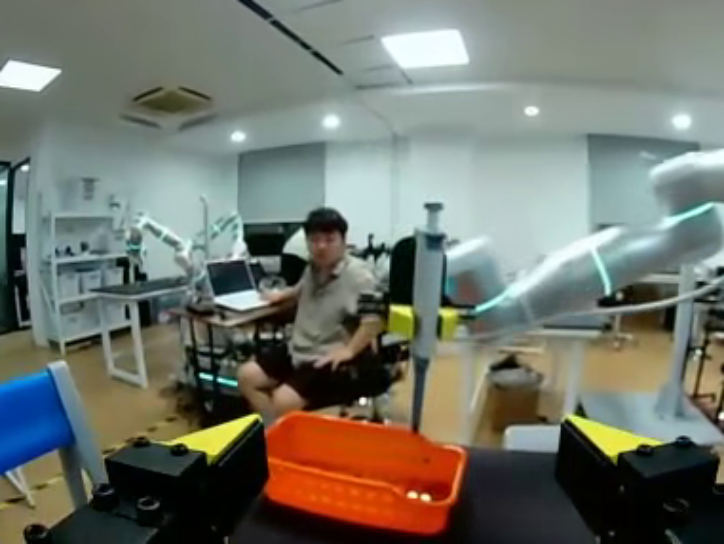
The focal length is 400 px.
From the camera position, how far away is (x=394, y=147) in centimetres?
534.2

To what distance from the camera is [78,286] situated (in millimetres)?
3705

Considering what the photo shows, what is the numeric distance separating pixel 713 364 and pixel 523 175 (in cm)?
325.1

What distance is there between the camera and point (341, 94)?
3.838 m

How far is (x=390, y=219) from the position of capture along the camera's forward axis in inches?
214.44

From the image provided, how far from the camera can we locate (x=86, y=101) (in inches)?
125.71

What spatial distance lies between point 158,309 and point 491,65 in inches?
191.42

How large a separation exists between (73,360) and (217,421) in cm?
221.7

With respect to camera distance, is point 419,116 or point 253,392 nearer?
point 253,392

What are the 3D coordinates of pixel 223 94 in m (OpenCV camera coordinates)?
(-1.481, -1.827, 3.736)

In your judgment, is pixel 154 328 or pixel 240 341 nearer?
pixel 240 341

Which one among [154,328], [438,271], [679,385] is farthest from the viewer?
[154,328]

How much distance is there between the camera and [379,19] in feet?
7.878

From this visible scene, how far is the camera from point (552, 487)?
0.508m

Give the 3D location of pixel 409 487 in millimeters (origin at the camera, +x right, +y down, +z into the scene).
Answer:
(66, 334, 559)

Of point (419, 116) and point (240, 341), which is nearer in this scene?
point (240, 341)

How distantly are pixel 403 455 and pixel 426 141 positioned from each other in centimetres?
504.0

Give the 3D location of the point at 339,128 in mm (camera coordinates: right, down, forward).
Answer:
(-322, -1850, 4990)

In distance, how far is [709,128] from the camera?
10.555ft

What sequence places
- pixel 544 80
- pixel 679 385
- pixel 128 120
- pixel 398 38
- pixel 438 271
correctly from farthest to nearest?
pixel 128 120 > pixel 544 80 > pixel 398 38 > pixel 679 385 > pixel 438 271

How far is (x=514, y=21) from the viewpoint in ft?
7.380

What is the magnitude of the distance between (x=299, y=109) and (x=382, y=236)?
2128mm

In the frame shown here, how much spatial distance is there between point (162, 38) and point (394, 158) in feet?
11.761
